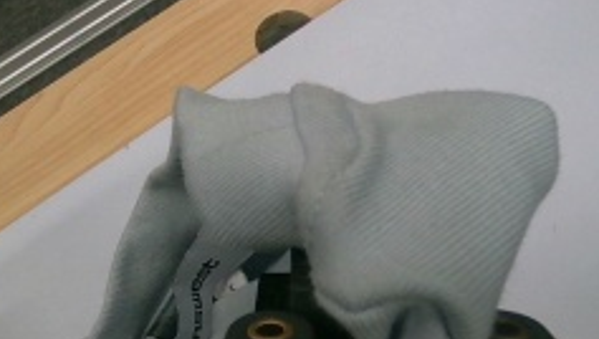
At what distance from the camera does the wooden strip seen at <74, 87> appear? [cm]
43.0 centimeters

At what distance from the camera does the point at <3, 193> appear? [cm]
39.6 centimeters

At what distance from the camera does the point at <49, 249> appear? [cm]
35.7 centimeters

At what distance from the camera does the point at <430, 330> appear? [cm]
7.1 centimeters

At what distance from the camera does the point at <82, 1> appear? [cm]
123.8 centimeters

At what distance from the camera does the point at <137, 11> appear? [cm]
122.1 centimeters

